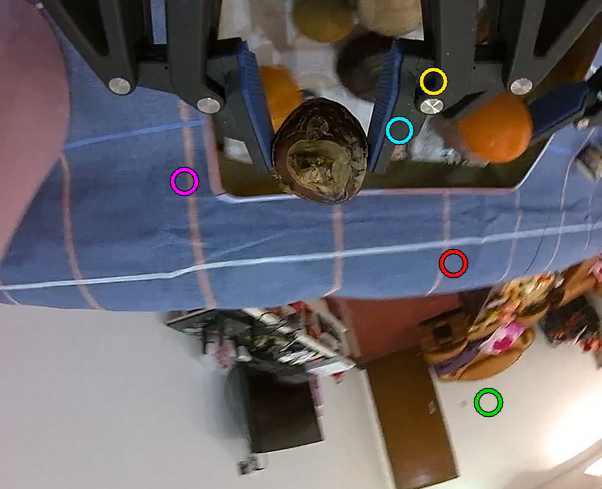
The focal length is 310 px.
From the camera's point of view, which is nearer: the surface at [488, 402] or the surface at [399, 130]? I'd say the surface at [399, 130].
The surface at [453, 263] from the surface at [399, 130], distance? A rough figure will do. Straight line: 17 cm.
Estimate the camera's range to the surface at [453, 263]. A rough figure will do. It's 23 cm away.
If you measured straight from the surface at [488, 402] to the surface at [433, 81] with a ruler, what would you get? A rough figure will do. Estimated: 442 cm.
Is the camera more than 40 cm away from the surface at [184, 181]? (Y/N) N.
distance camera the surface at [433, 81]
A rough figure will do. About 7 cm from the camera.
